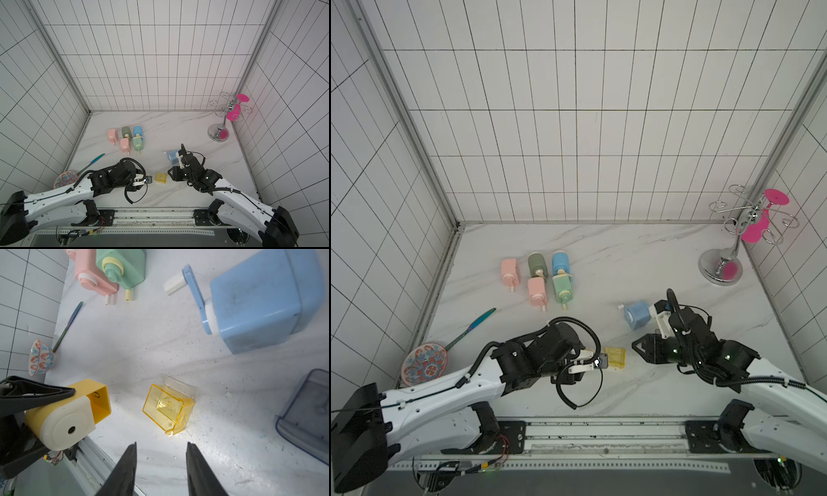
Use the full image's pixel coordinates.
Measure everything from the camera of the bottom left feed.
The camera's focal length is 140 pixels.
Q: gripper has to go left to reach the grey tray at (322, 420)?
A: no
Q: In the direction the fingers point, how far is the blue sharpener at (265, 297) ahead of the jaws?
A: 1.7 in
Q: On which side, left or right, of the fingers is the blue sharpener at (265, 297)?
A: right
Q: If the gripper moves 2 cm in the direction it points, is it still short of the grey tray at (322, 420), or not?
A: yes
